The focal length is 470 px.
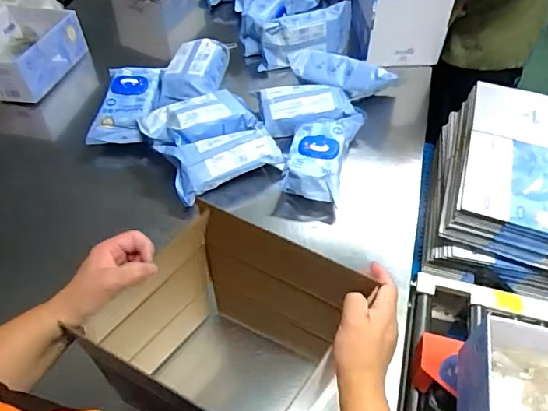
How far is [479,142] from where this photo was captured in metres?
1.048

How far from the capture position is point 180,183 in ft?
3.064

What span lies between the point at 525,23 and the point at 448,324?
75.1 centimetres

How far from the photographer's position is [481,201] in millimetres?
935

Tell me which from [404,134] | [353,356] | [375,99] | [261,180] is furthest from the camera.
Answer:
[404,134]

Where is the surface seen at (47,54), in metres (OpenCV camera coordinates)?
(-0.525, -0.349, 1.099)

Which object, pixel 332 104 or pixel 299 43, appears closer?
pixel 332 104

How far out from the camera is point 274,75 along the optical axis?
122.3cm

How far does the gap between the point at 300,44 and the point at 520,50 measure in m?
0.556

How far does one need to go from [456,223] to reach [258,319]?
0.484 m

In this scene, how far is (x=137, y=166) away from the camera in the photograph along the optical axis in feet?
3.552

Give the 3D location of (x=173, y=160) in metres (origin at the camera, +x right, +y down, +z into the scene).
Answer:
(-0.200, -0.090, 0.947)

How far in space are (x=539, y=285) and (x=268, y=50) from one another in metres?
0.848

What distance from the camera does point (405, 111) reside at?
1.326 meters

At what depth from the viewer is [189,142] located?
38.28 inches

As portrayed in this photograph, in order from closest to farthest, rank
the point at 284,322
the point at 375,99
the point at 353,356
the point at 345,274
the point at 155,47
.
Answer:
the point at 353,356 < the point at 345,274 < the point at 284,322 < the point at 375,99 < the point at 155,47

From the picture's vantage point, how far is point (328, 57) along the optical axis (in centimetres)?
106.2

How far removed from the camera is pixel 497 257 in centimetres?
100.4

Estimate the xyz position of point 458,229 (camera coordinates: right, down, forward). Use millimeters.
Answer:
(390, 50, 987)

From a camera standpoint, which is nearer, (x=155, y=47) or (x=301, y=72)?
(x=301, y=72)

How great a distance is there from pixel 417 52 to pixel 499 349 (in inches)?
32.87

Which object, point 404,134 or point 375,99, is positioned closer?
point 375,99

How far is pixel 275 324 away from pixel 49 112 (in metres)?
0.810
